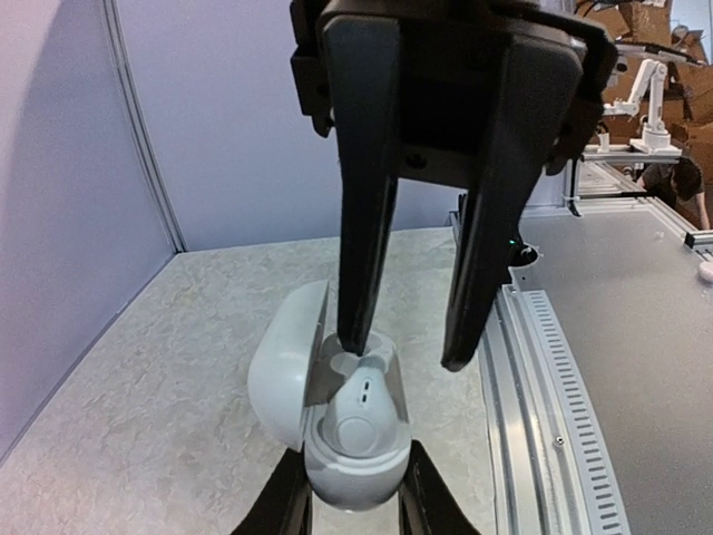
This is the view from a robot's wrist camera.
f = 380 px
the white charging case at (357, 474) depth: 6.8 cm
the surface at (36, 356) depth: 51.6 cm
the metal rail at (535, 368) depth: 42.7 cm
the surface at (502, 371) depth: 43.7 cm
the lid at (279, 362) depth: 7.6 cm
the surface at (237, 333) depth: 59.9 cm
